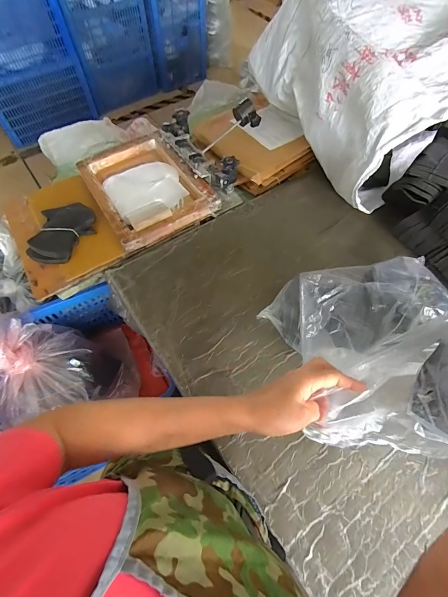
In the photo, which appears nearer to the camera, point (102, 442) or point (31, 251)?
point (102, 442)

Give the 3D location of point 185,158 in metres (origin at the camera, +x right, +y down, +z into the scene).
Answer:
(-0.107, -0.385, 0.779)

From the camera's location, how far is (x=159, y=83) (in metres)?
2.310

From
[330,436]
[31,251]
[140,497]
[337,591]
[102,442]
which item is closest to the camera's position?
[140,497]

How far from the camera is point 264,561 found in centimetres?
23.7

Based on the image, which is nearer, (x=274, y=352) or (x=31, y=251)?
(x=274, y=352)

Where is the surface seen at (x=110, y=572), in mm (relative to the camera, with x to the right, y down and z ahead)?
(-62, 150, 155)

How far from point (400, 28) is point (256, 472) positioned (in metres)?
1.005

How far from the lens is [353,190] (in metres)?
0.691

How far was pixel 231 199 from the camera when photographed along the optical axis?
79.4 centimetres

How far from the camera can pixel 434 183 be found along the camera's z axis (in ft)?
2.023

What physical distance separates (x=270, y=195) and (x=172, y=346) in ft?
1.630

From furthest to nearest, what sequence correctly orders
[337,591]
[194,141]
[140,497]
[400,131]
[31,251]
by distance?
[194,141]
[31,251]
[400,131]
[337,591]
[140,497]

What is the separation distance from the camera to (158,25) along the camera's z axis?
2035 mm

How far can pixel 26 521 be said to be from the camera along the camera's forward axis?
0.564 feet

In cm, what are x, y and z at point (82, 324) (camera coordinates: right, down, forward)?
(-49.0, 9.1, 98.5)

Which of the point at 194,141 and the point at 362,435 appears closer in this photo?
the point at 362,435

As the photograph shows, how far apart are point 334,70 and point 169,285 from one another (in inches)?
24.11

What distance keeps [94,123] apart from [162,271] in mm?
991

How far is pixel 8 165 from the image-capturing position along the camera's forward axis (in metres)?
1.894

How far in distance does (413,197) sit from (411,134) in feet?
0.431

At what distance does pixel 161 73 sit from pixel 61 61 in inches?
28.87

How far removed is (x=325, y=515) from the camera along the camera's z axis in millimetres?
469
